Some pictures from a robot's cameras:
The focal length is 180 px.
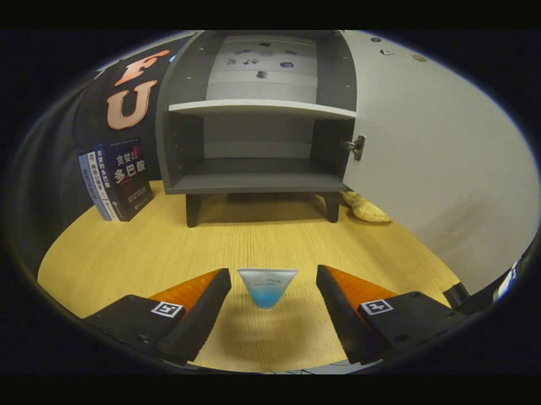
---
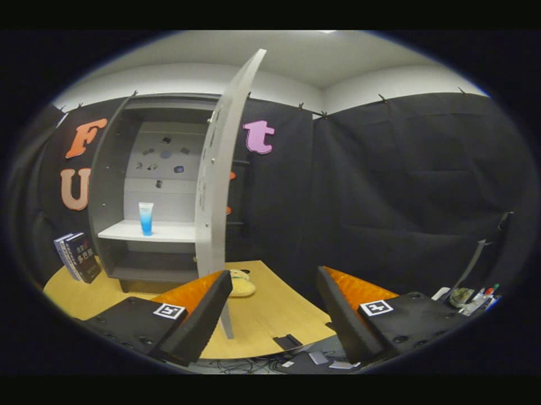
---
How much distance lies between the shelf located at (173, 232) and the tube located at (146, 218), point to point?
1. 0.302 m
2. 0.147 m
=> 2
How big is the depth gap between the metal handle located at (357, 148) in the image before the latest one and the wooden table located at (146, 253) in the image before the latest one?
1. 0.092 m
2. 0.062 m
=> 2
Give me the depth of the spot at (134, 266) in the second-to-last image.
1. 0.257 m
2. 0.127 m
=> 1
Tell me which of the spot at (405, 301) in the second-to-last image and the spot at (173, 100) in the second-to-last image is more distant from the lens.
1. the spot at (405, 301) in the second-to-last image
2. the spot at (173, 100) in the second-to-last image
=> 2
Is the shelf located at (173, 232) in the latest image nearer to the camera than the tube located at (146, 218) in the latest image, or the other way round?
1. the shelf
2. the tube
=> 2
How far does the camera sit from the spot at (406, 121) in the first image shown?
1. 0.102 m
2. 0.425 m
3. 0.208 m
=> 3
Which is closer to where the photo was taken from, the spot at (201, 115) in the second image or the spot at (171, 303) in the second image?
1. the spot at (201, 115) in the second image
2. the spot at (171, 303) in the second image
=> 2
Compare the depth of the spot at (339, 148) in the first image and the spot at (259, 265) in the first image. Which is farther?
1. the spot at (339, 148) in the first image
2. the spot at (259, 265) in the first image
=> 1
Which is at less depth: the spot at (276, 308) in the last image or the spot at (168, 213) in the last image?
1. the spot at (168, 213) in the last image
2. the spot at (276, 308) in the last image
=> 2
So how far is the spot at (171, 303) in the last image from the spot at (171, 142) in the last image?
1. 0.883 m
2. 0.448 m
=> 1
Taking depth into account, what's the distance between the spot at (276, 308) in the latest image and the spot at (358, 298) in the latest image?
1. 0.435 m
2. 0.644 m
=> 2
